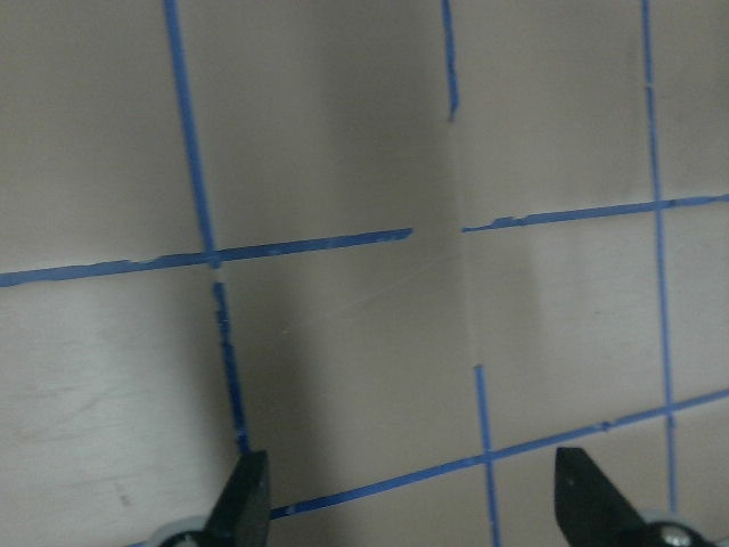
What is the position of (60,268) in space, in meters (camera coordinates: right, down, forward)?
(-0.239, -0.003, 0.408)

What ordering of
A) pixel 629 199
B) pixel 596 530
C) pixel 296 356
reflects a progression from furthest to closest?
pixel 629 199 > pixel 296 356 > pixel 596 530

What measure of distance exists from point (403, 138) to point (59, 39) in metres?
0.28

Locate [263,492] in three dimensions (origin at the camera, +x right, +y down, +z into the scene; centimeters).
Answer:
(-2.8, 5.7, 13.7)

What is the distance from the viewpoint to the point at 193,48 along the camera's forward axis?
1.373ft

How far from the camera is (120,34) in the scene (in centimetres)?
40.1

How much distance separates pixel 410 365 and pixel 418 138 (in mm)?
214

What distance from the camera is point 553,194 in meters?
0.55

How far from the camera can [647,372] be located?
24.12 inches

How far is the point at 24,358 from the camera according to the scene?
406 millimetres

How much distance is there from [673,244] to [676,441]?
240 millimetres

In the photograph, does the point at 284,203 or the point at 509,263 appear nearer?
the point at 284,203

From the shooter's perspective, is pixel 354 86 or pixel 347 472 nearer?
pixel 354 86

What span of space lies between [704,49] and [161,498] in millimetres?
715

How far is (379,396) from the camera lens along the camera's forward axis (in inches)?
19.98

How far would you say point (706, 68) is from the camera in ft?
1.94

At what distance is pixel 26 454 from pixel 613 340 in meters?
0.57

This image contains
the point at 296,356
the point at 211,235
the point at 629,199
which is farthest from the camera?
the point at 629,199

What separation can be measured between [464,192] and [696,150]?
30.0cm

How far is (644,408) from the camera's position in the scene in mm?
616

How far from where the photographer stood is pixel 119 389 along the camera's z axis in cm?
43.1

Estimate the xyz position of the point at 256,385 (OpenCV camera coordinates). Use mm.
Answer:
(-102, 100, 468)

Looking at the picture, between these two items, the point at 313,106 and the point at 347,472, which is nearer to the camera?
the point at 313,106
